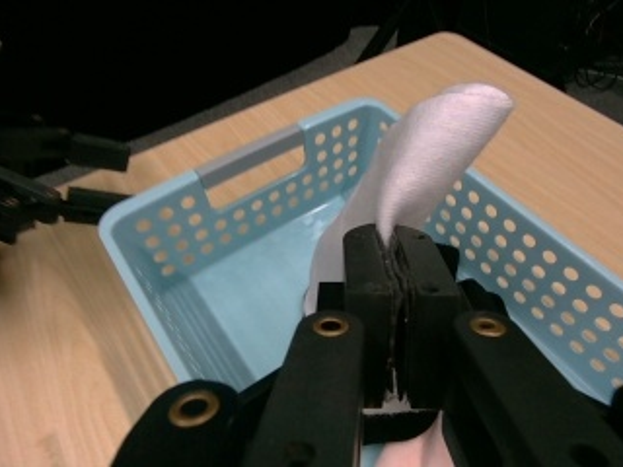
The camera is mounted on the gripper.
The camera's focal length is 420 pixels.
Point (246, 176) and the white sock at pixel (425, 156): which is further from the camera?
Point (246, 176).

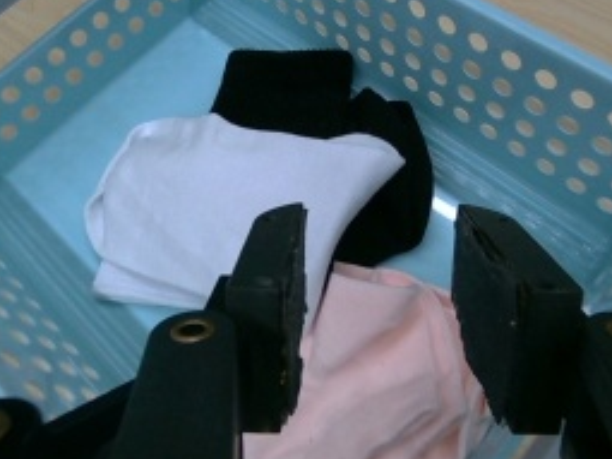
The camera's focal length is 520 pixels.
The pink sock at pixel (392, 368) and the basket at pixel (596, 94): which is further from the camera?
The pink sock.

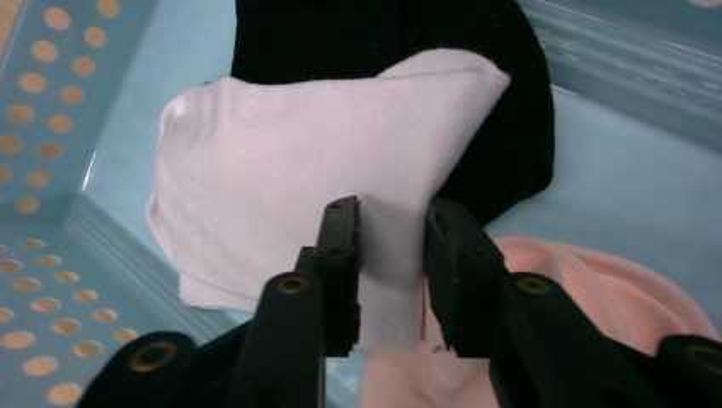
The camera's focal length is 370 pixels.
Point (157, 310) and the white sock at pixel (298, 186): which is further from the camera?
Point (157, 310).

